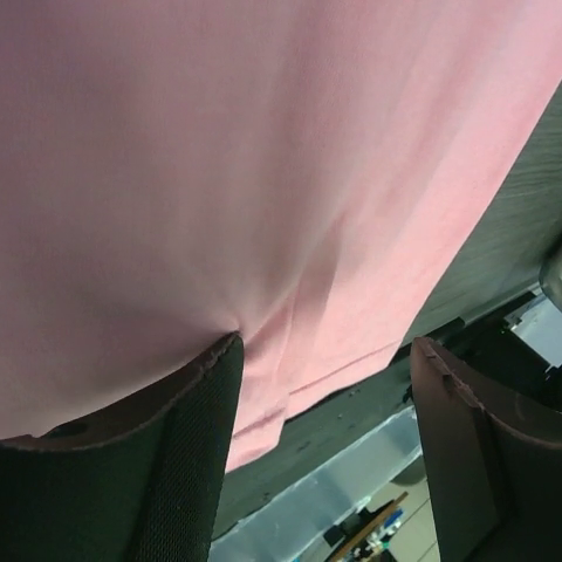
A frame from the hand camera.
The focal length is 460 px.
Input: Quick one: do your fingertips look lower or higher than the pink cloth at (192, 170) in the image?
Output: lower
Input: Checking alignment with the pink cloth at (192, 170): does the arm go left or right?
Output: left
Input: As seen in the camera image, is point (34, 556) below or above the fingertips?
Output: below
